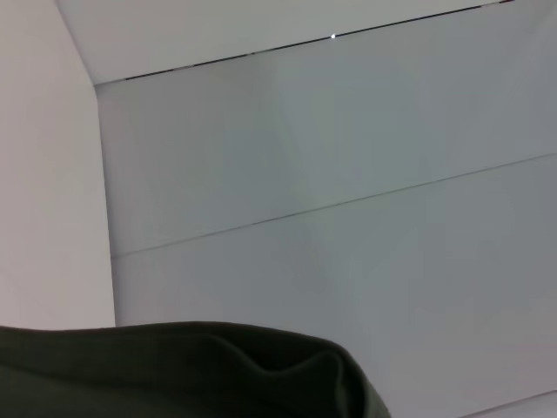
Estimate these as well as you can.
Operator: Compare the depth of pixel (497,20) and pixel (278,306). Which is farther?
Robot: pixel (497,20)
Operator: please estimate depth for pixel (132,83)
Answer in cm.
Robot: 108.5
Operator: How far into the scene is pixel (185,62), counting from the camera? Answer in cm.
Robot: 109.4
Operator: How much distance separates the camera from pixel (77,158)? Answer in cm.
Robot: 82.6
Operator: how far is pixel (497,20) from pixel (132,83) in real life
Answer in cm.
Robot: 79.6
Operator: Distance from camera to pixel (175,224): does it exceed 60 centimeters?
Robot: Yes.
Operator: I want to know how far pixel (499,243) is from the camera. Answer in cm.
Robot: 87.9
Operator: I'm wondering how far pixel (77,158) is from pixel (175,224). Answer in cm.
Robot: 19.2
